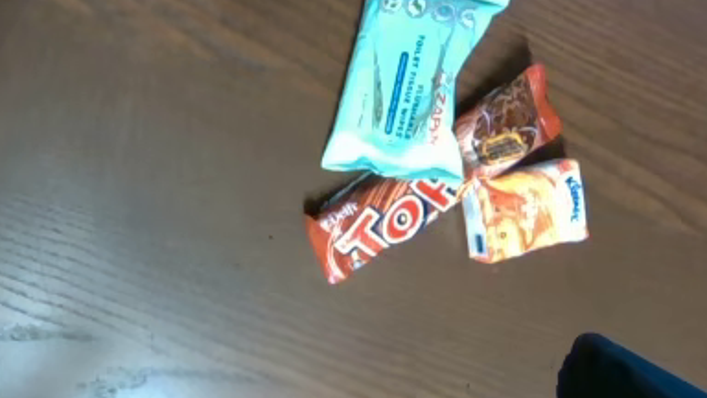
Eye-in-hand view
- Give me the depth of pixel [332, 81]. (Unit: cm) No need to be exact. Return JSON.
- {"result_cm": 37}
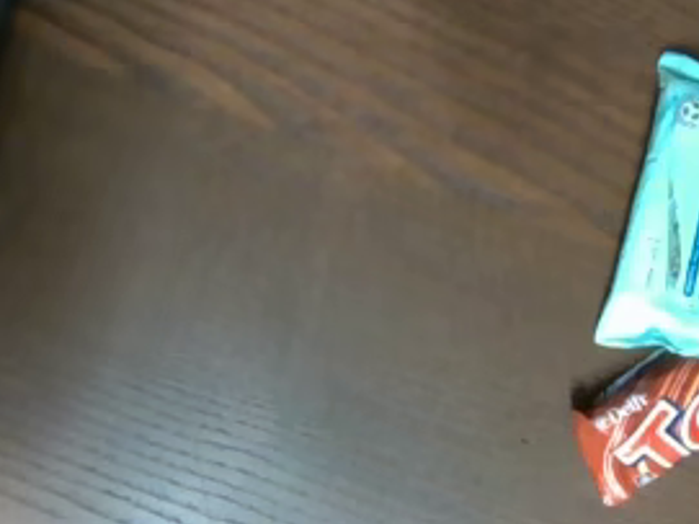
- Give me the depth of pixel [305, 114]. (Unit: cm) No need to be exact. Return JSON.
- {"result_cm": 37}
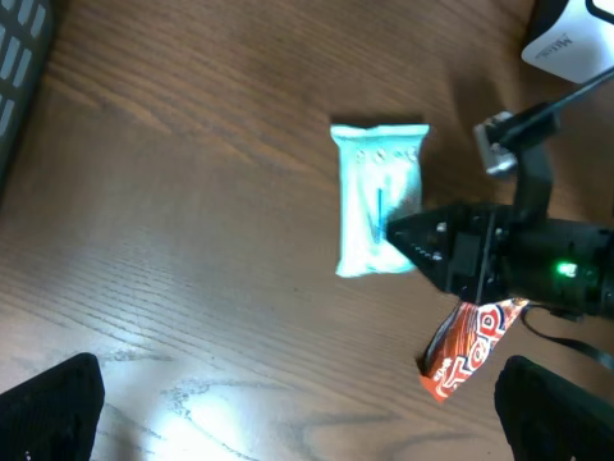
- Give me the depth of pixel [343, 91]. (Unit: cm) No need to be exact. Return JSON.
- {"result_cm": 37}
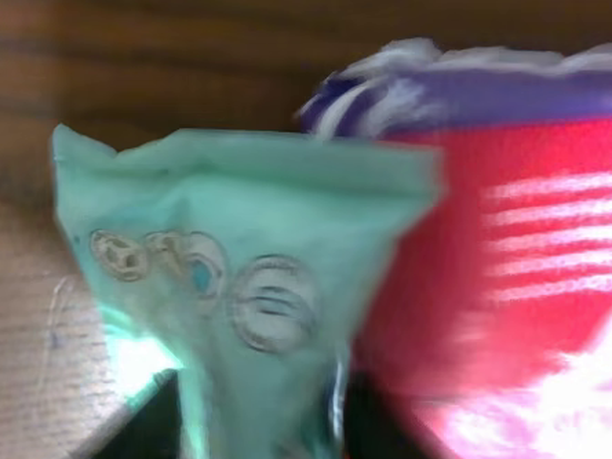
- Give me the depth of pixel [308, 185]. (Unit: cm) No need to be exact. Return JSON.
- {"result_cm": 8}
